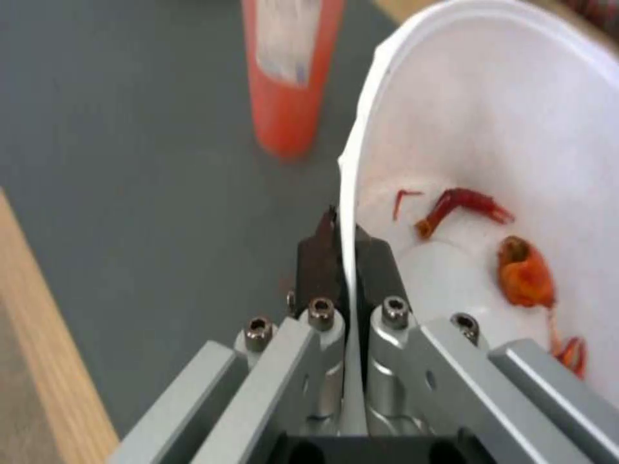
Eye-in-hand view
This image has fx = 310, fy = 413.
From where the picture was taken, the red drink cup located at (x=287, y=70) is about 213 millimeters away.
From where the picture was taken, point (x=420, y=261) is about 215 millimeters away.
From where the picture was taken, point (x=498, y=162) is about 219 millimeters away.
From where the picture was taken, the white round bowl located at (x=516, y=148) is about 213 millimeters away.
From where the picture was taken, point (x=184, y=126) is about 278 millimeters away.
